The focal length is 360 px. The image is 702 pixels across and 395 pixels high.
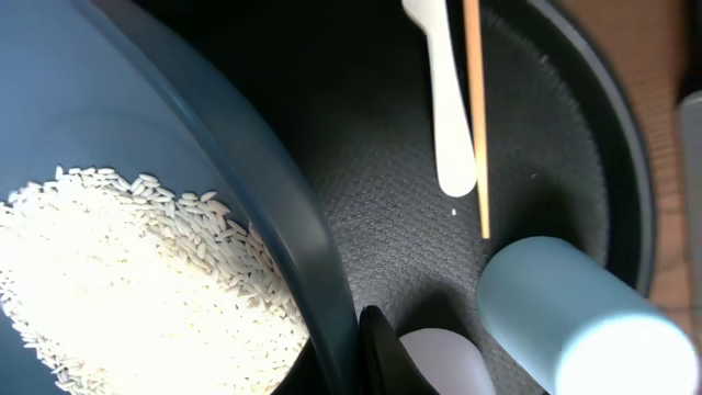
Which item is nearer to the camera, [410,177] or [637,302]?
[637,302]

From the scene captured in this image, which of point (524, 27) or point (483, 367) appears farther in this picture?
point (483, 367)

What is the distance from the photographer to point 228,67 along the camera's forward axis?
0.678 feet

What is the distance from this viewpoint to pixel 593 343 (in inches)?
5.60

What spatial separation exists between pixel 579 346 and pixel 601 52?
15.5 centimetres

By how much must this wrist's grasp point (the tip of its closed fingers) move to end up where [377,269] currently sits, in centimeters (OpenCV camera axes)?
(1.6, 1.1, 12.9)

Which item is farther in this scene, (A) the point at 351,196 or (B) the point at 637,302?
(A) the point at 351,196

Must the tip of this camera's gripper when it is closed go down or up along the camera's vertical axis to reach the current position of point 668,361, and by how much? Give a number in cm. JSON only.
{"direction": "down", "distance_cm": 3.2}

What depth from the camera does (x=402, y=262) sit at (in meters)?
0.22

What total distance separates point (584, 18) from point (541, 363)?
7.50 inches

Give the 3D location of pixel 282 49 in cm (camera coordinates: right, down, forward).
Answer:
(-4.2, -8.6, 20.5)

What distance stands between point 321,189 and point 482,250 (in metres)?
0.11

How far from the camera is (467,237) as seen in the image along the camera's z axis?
0.724ft

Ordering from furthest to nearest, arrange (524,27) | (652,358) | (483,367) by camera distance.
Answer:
(483,367) > (524,27) > (652,358)

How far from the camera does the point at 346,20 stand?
0.20 meters

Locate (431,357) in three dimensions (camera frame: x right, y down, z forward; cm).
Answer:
(4.5, 9.2, 20.5)

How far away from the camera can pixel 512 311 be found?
0.603 feet

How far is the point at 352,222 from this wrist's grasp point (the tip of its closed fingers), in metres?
0.13

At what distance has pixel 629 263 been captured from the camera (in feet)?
0.68

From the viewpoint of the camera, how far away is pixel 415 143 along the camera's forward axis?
0.21m

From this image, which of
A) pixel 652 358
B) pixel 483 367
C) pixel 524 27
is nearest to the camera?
pixel 652 358

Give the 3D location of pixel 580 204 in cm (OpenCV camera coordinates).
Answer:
(13.8, 0.4, 21.6)

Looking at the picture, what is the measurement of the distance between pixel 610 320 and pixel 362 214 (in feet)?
0.43

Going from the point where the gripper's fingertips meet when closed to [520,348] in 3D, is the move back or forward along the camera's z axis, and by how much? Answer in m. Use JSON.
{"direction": "forward", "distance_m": 0.080}

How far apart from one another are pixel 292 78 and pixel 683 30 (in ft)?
0.74

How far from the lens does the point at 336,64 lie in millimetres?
206

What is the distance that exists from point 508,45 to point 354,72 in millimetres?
89
